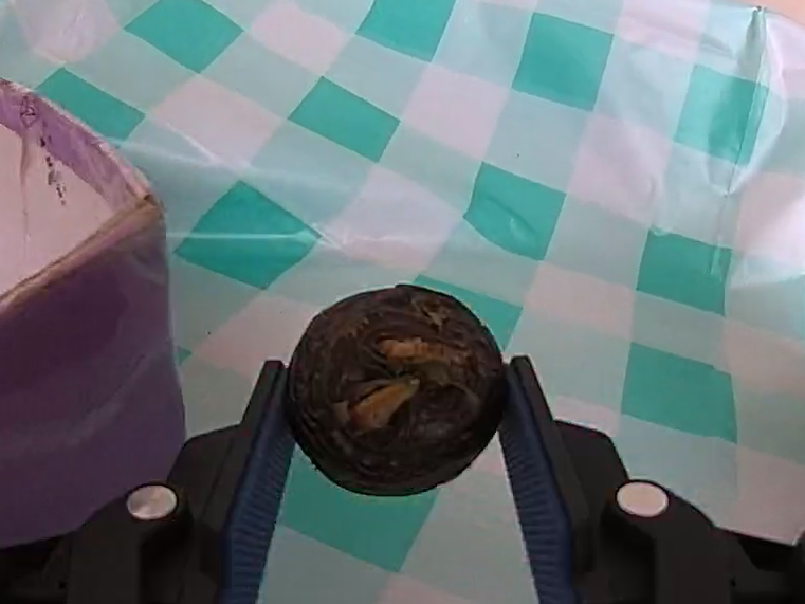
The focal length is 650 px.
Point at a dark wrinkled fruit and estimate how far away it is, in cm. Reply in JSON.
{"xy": [394, 384], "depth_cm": 10.9}
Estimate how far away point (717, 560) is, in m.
0.061
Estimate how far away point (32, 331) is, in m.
0.087
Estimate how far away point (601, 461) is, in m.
0.084
